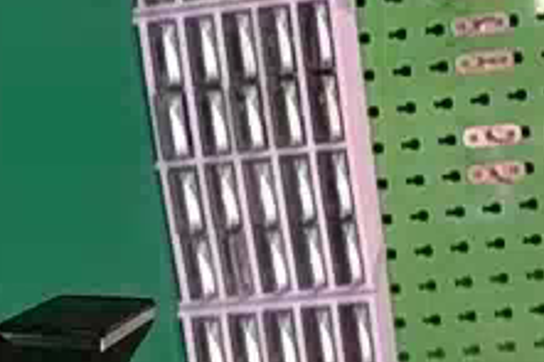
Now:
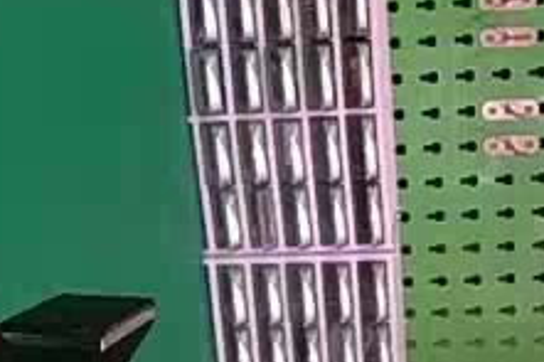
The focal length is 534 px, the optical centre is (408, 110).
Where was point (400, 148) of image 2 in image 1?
[381, 183]
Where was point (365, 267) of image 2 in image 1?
[346, 310]
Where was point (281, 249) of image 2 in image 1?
[258, 297]
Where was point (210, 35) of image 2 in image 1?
[173, 78]
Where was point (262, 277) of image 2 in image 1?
[239, 327]
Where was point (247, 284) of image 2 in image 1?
[224, 336]
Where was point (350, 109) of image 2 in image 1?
[320, 145]
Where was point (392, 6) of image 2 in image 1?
[363, 38]
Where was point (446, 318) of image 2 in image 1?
[443, 360]
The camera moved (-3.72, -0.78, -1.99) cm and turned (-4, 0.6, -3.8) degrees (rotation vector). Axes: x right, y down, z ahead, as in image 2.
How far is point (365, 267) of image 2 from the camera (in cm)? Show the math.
In image 1: (346, 310)
Lens distortion: small
With the camera's turn undone = (346, 310) rotated by (4, -0.6, 3.8) degrees = (330, 264)
Disparity in x = 330 - 365 = -35 px
Pixels from centre = 330 - 408 = -78 px
Depth = (focal length × move right - pixels from centre × move ahead) / disparity = (534 × (-3.72) - (-78) × (-1.99)) / (-35) = (-1986.48 - 155.22) / (-35) = -2141.7 / (-35) = 61.2 cm
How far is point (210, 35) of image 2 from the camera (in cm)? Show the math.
In image 1: (173, 78)
Lens distortion: small
With the camera's turn undone = (173, 78) rotated by (4, -0.6, 3.8) degrees = (168, 24)
Disparity in x = 168 - 210 = -42 px
Pixels from centre = 168 - 408 = -240 px
Depth = (focal length × move right - pixels from centre × move ahead) / disparity = (534 × (-3.72) - (-240) × (-1.99)) / (-42) = (-1986.48 - 477.6) / (-42) = -2464.08 / (-42) = 58.7 cm
